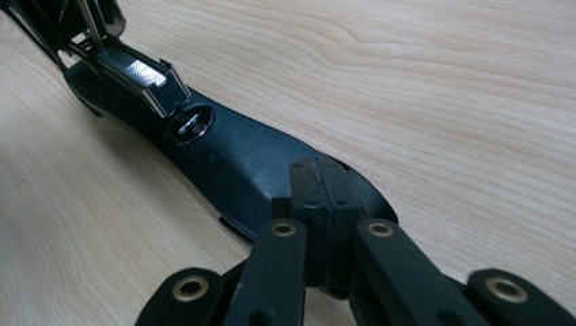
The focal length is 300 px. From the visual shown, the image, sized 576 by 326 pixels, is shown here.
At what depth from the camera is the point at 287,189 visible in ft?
0.337

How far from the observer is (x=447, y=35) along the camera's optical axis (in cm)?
17.3

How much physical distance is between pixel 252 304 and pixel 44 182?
18.8cm

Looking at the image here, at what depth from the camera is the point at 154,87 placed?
13.3 cm

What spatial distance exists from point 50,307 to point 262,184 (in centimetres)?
11.0

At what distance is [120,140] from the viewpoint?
181mm

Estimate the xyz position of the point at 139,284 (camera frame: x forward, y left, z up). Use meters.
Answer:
(0.126, 0.064, -0.052)

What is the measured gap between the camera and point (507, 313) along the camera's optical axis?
0.160 ft

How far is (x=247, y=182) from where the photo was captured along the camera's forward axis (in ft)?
0.413

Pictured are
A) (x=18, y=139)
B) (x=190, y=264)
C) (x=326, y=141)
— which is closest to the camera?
(x=190, y=264)

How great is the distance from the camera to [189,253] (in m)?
0.129

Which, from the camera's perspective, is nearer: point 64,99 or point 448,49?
point 448,49

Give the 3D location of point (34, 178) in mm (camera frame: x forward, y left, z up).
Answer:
(178, 154, -10)

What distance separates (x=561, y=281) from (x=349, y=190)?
8.1cm

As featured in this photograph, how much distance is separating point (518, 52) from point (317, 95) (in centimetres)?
10.8

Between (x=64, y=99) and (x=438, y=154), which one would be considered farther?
(x=64, y=99)

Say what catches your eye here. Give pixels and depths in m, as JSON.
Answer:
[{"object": "shiny metal staple channel", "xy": [139, 75], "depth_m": 0.140}]

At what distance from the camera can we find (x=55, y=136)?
19.8 centimetres
